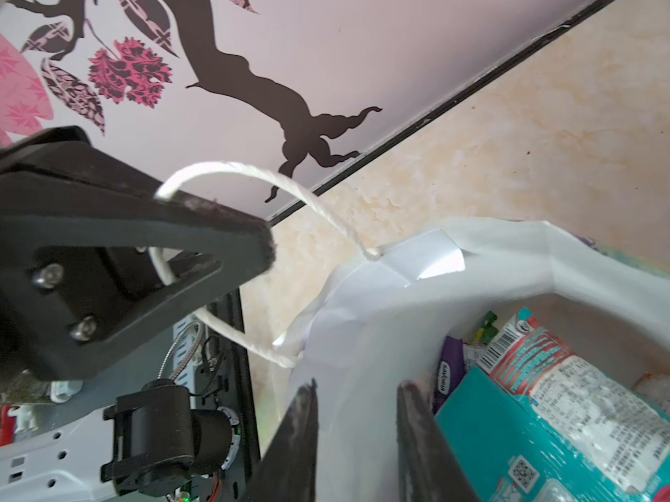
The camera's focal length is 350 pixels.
Direction to move the gripper sideways, away from the teal snack seen at x=618, y=469: left.
On the horizontal axis of the image, the bag seen at x=463, y=260 is positioned relative to the gripper on the right.
Vertical direction in the photo, the bag seen at x=463, y=260 to the teal snack seen at x=618, y=469: down.
